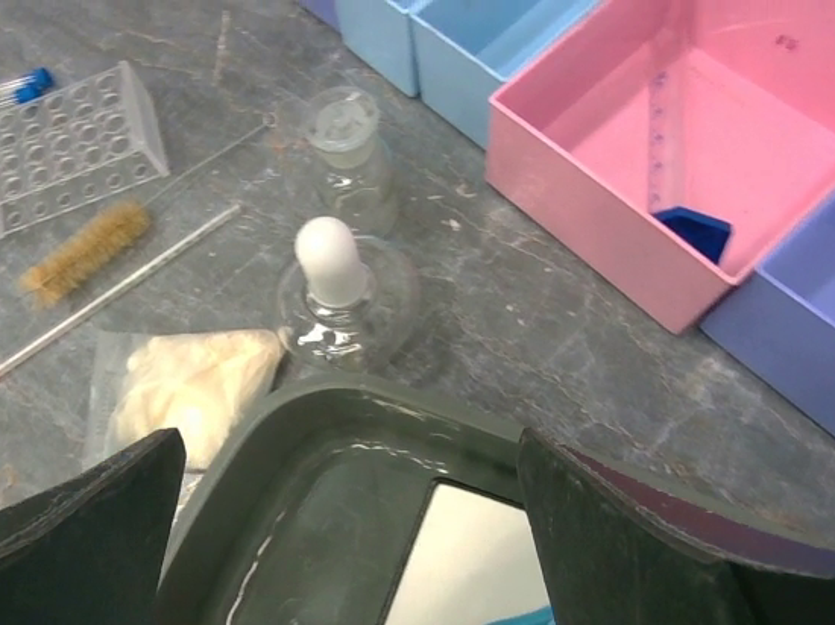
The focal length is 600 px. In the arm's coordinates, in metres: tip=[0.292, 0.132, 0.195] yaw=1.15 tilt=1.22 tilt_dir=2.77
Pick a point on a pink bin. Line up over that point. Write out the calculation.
Pink bin: pixel (762, 64)
Spot straight below the gripper: (399, 518)
Gap right in the image: about 0.227 m
Gap up in the image: about 0.255 m
Image right, in the arm's axes = (cos(yaw), sin(yaw)) = (cos(1.15), sin(1.15)) = (0.408, 0.913)
Image up, in the arm's axes = (-sin(yaw), cos(yaw)) = (-0.913, 0.408)
Move = gap right * image right + gap up * image up = 0.227 * (0.408, 0.913) + 0.255 * (-0.913, 0.408) = (-0.140, 0.311) m
Target = tip + move = (0.292, 0.132) + (-0.140, 0.311) = (0.152, 0.443) m
Length of the move = sqrt((-0.140)^2 + 0.311^2) = 0.341 m
Lined up before moving (within 0.02 m)? 0.341 >= 0.02, so no
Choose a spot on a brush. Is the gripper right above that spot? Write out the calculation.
Brush: pixel (122, 223)
Spot straight below the gripper: (399, 518)
Gap right in the image: about -0.173 m
Gap up in the image: about 0.188 m
Image right, in the arm's axes = (cos(yaw), sin(yaw)) = (cos(1.15), sin(1.15)) = (0.408, 0.913)
Image up, in the arm's axes = (-sin(yaw), cos(yaw)) = (-0.913, 0.408)
Move = gap right * image right + gap up * image up = -0.173 * (0.408, 0.913) + 0.188 * (-0.913, 0.408) = (-0.242, -0.081) m
Target = tip + move = (0.292, 0.132) + (-0.242, -0.081) = (0.050, 0.051) m
Length of the move = sqrt((-0.242)^2 + (-0.081)^2) = 0.255 m
Lined up (within 0.02 m)? 0.255 >= 0.02, so no
